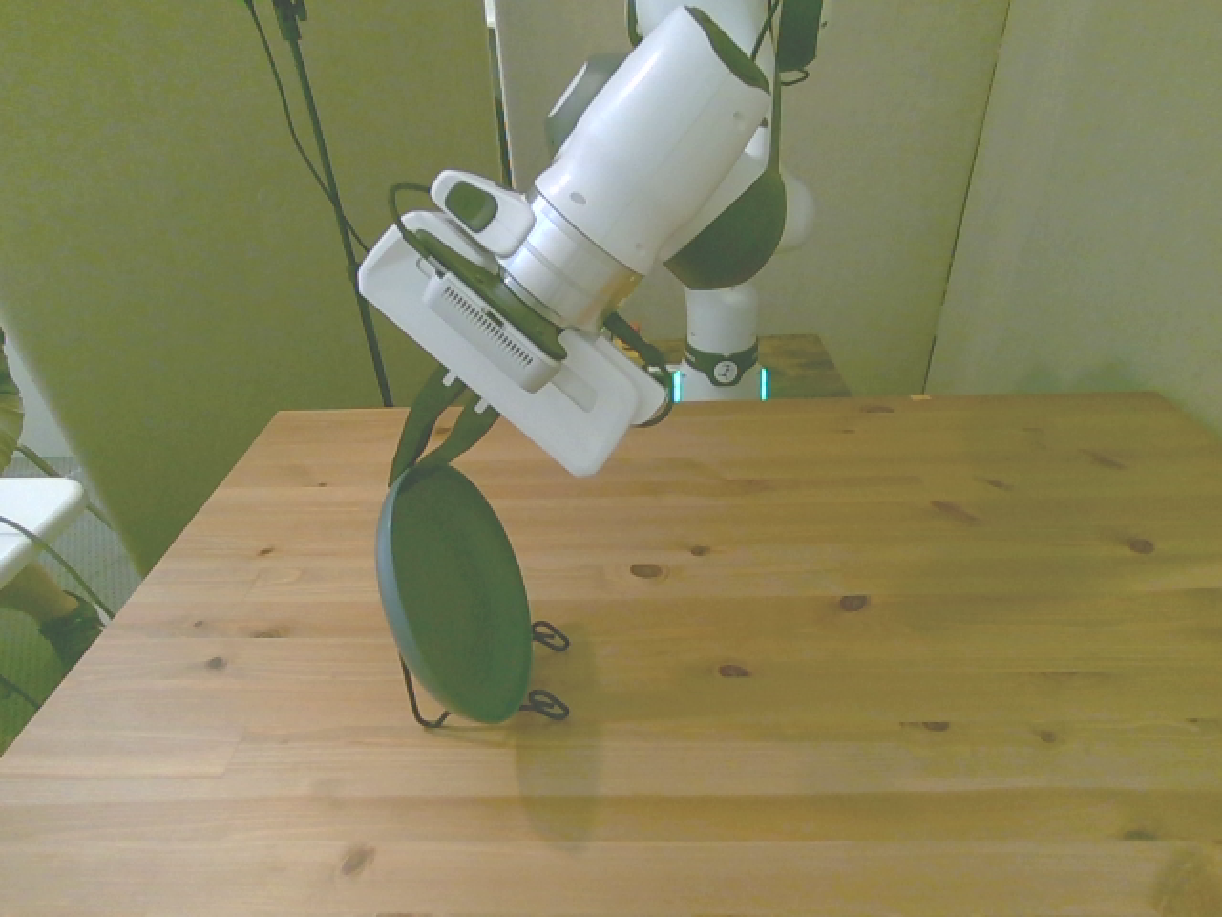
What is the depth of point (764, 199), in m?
0.501
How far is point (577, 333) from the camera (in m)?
0.453
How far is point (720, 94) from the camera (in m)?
0.386
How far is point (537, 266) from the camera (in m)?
0.421
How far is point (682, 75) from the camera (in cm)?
38.3
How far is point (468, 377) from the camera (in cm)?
47.6
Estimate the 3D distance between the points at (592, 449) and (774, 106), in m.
0.330
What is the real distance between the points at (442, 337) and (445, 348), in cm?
0.8
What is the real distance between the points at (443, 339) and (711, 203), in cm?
19.8
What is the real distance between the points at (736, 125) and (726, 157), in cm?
1.7
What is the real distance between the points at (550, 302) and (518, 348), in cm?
4.7
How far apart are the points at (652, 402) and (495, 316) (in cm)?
11.2
